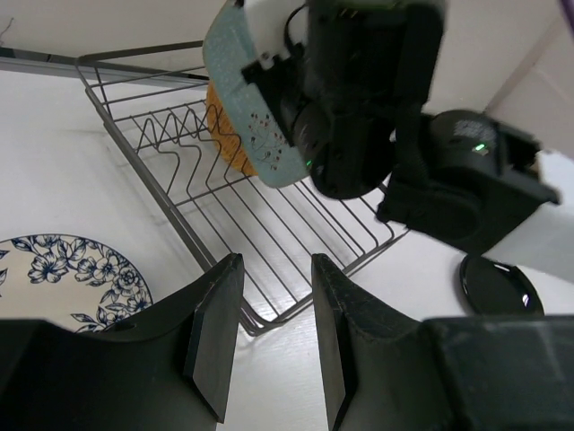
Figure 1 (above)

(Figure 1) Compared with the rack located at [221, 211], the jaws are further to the right in the image.
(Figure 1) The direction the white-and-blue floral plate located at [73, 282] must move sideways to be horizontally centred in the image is right.
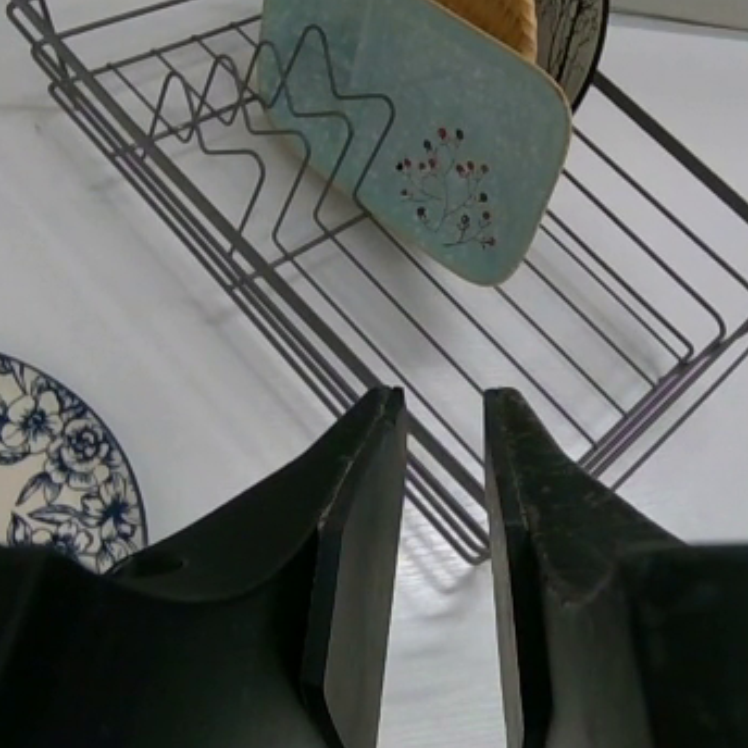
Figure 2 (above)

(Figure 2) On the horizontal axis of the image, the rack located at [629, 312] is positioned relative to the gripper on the right.
